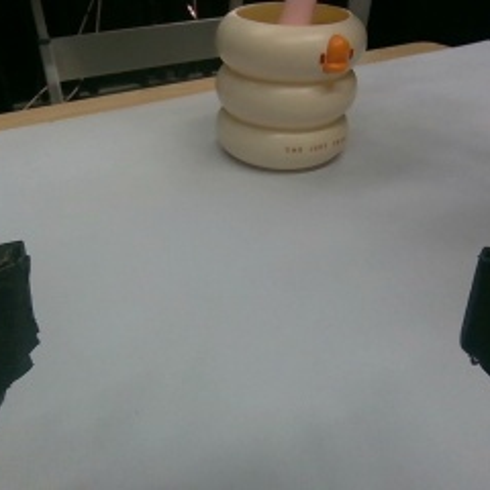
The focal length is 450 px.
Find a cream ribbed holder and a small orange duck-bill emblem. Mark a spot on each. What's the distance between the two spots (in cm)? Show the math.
Cream ribbed holder: at (286, 82), depth ≈ 28.7 cm
Small orange duck-bill emblem: at (337, 56), depth ≈ 27.3 cm
Offset across the image ≈ 3.1 cm
Depth offset = 28.7 − 27.3 = 1.4 cm
Distance = √(offset across the image² + depth offset²) = √(3.1² + 1.4²) = 3.4 cm
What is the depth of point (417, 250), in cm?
25.6
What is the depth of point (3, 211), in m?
0.29
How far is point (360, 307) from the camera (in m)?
0.22
